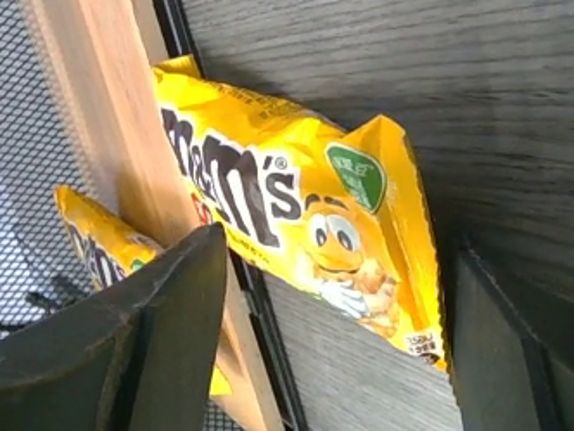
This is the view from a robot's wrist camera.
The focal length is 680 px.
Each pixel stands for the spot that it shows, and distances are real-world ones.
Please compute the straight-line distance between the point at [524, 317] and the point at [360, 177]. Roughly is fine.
roughly 2 inches
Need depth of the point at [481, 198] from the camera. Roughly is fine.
Roughly 5 inches.
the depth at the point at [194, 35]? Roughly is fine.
It's 9 inches away.
